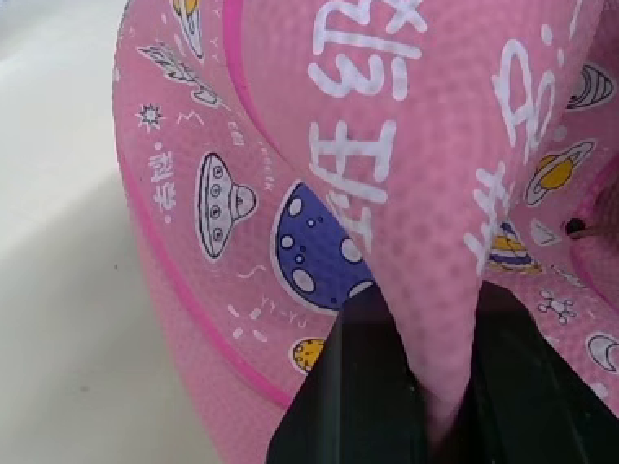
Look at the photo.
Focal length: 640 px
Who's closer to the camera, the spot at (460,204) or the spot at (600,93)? the spot at (460,204)
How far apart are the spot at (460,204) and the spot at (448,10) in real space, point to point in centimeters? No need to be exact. approximately 2 centimeters
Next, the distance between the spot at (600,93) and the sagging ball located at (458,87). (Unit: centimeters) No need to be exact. approximately 9 centimeters
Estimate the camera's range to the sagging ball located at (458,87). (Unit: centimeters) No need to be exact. approximately 7 centimeters
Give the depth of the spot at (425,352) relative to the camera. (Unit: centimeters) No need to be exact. approximately 6 centimeters
